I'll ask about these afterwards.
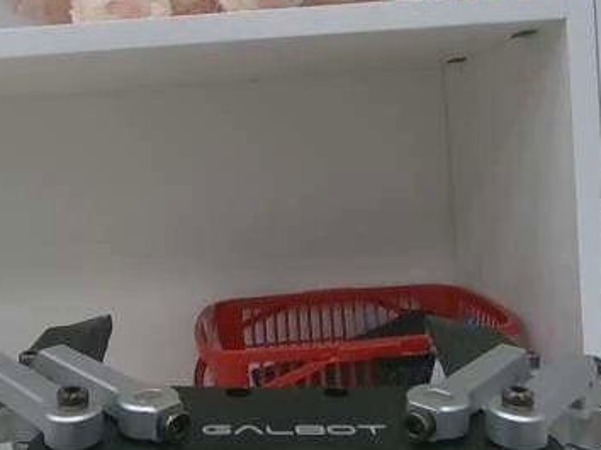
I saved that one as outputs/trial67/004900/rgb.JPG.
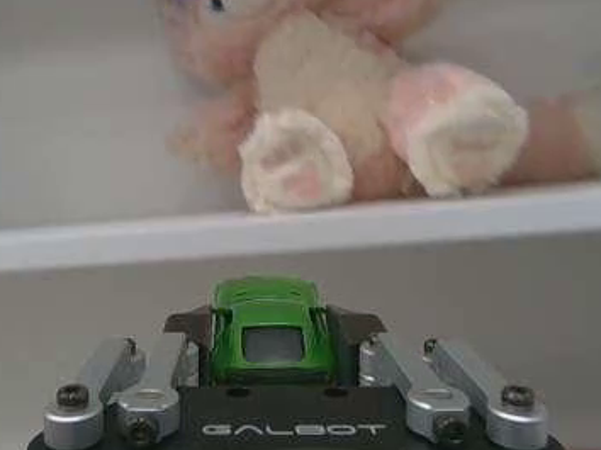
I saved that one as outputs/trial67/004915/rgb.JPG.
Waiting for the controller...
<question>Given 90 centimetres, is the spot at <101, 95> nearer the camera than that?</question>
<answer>Yes</answer>
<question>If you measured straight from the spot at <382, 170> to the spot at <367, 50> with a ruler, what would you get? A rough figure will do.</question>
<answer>9 centimetres</answer>
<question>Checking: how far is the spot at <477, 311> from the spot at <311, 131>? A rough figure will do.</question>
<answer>27 centimetres</answer>
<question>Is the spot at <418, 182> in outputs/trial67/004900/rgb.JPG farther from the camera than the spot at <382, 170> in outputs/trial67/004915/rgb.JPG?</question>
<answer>Yes</answer>
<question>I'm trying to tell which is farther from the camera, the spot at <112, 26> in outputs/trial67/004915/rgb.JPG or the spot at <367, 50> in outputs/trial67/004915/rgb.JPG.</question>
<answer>The spot at <112, 26> in outputs/trial67/004915/rgb.JPG</answer>
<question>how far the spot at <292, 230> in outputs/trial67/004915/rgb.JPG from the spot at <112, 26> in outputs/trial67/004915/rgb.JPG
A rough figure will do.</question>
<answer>35 centimetres</answer>
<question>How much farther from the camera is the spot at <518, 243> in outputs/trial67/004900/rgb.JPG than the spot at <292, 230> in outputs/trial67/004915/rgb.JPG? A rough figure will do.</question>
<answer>17 centimetres</answer>
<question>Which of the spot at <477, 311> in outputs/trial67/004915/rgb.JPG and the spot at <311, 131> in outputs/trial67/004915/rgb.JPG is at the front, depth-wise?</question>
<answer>The spot at <311, 131> in outputs/trial67/004915/rgb.JPG</answer>
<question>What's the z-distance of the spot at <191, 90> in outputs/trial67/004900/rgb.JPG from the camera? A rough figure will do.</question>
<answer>63 centimetres</answer>
